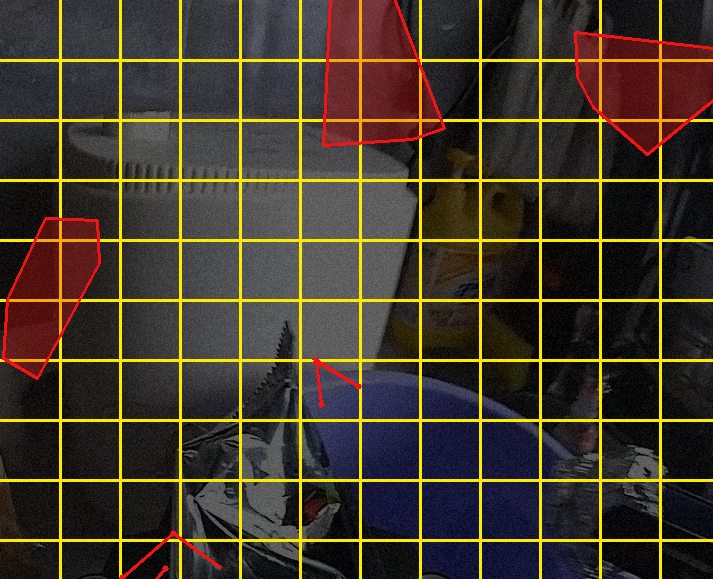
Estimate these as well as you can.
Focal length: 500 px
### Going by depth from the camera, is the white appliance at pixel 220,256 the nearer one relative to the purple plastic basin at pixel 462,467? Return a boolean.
true

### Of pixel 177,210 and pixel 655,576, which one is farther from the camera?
Probably pixel 177,210.

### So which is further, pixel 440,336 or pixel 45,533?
That would be pixel 440,336.

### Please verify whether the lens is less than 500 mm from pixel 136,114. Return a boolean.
true

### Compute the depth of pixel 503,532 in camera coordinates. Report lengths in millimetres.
Roughly 242 mm from the viewpoint.

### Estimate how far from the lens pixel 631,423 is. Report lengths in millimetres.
554 mm or so.

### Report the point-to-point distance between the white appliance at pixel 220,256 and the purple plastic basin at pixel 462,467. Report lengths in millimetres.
About 169 mm apart.

